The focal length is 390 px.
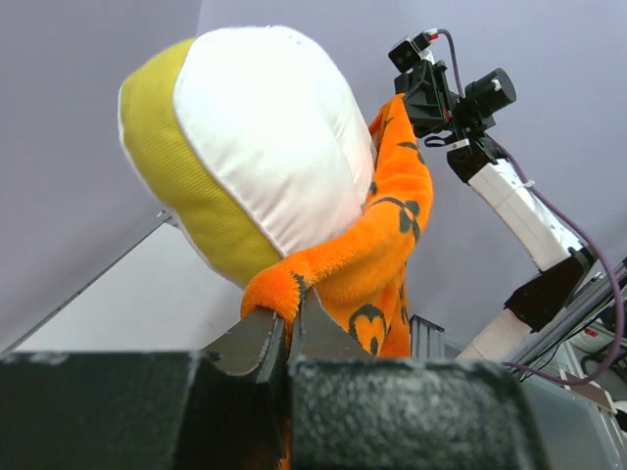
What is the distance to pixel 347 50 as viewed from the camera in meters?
0.76

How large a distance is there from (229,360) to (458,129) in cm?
60.8

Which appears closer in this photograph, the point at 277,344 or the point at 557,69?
the point at 277,344

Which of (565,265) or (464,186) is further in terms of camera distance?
(464,186)

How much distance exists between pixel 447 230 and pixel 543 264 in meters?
0.34

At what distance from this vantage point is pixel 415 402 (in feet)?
0.10

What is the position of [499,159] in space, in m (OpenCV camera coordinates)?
(0.296, -0.130, 0.602)

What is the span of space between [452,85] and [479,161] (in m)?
0.23

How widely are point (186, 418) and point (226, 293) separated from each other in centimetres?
88.8

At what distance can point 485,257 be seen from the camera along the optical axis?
884mm

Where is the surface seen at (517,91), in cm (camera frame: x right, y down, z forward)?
(38.9, -28.4, 71.6)

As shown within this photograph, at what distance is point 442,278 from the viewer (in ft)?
3.09

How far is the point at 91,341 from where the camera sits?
686mm

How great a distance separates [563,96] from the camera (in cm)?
70.2

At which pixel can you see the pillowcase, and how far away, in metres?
(289,284), 0.125 metres

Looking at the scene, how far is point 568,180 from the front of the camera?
2.534 feet

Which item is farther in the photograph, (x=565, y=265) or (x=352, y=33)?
(x=352, y=33)

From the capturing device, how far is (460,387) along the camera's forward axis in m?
0.03
